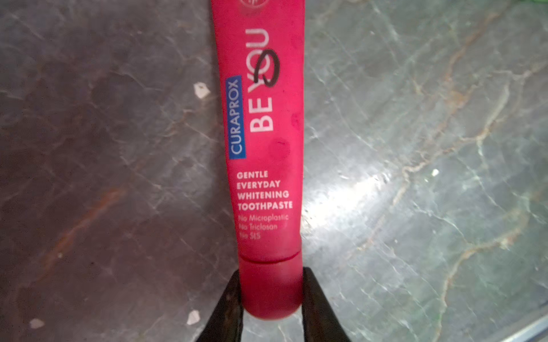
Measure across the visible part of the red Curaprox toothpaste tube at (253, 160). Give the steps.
True size ≈ 3.3 cm
Edges: (226, 160), (303, 160)
Size in pixels = 303 - 226 = 77 px
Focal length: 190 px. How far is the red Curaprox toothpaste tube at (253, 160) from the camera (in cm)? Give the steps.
Distance from the camera = focal length × true size / size in pixels = 190 × 3.3 / 77 = 8.1 cm
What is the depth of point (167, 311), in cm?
10.7
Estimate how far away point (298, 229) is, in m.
0.083
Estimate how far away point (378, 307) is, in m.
0.119
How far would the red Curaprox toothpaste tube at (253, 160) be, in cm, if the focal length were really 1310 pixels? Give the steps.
Distance from the camera = focal length × true size / size in pixels = 1310 × 3.3 / 77 = 56.1 cm
